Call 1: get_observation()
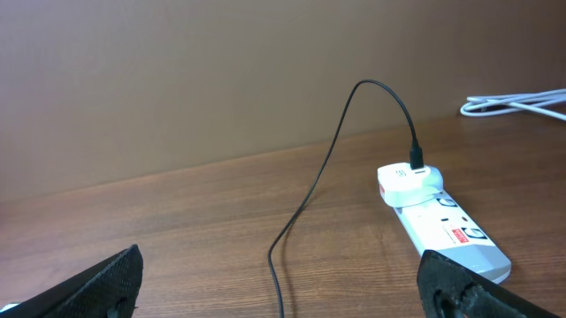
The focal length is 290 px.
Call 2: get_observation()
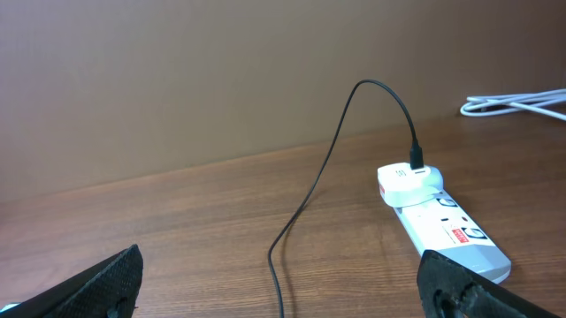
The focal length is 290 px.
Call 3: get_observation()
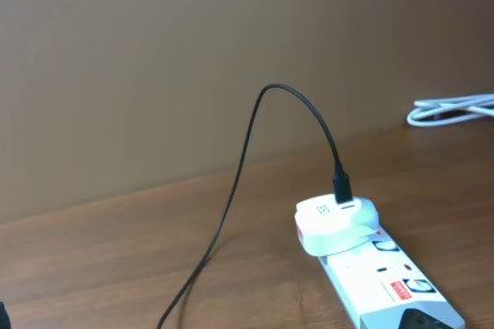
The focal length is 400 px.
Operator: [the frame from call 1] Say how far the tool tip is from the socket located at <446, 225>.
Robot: 271 millimeters
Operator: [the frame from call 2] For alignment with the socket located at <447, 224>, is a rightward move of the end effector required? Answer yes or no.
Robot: yes
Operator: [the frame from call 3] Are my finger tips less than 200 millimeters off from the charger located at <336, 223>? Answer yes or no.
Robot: no
